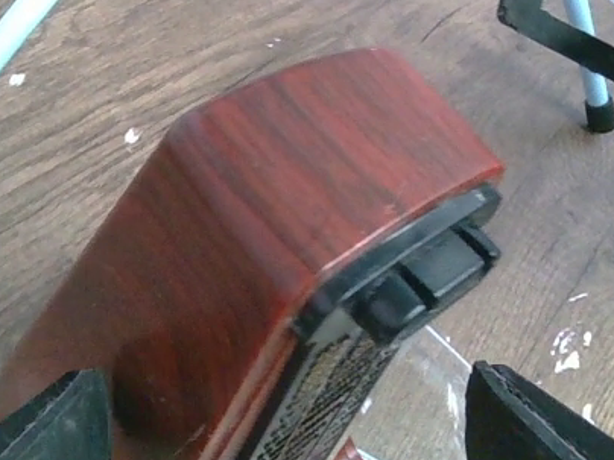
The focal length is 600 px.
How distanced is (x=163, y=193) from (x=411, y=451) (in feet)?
0.746

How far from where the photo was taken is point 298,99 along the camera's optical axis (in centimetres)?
6.9

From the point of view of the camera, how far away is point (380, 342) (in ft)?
0.219

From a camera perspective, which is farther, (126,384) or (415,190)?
(126,384)

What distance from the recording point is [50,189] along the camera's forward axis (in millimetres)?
272

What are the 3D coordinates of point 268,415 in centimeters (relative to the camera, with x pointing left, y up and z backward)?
(0.5, -2.5, -8.1)

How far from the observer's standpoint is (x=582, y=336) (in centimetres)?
32.9

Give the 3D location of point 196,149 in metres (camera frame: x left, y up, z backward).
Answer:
(0.012, 0.009, -0.064)

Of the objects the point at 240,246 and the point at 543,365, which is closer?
the point at 240,246

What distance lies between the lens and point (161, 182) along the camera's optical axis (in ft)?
0.227

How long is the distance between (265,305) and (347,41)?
0.361 metres

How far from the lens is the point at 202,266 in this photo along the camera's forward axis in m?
0.068

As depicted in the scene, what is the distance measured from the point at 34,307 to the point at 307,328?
0.213 metres

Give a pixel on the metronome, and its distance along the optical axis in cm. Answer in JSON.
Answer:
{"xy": [248, 243], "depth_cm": 6.2}

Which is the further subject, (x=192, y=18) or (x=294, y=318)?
(x=192, y=18)

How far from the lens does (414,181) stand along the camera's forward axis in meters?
0.068

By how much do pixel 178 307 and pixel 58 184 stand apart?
0.743 ft

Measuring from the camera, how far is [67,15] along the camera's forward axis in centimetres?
32.9
